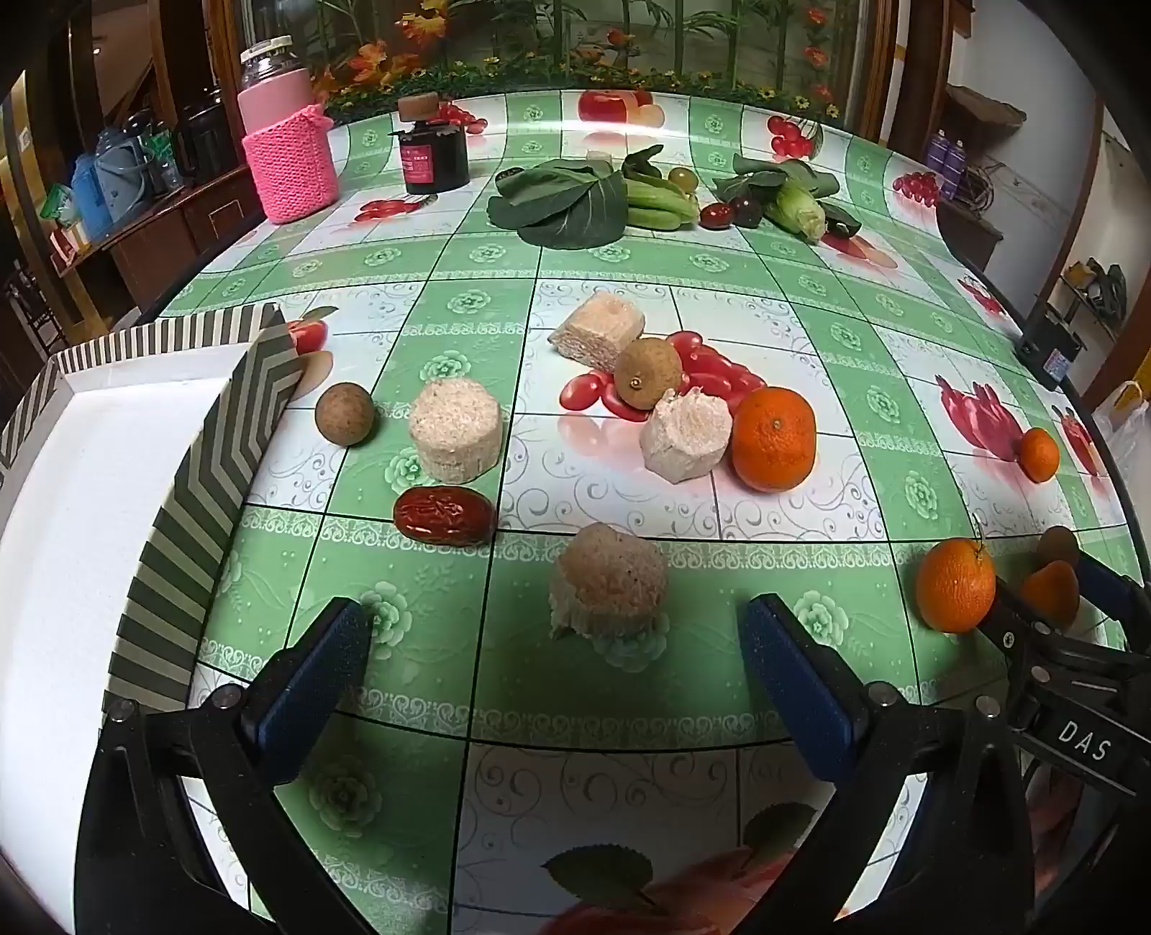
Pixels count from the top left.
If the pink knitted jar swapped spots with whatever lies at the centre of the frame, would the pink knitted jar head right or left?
right
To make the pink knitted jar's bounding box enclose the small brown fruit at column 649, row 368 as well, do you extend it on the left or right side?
right
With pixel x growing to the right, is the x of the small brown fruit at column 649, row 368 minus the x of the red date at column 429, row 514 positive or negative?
positive
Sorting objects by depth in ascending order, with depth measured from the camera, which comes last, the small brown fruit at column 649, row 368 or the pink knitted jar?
the pink knitted jar
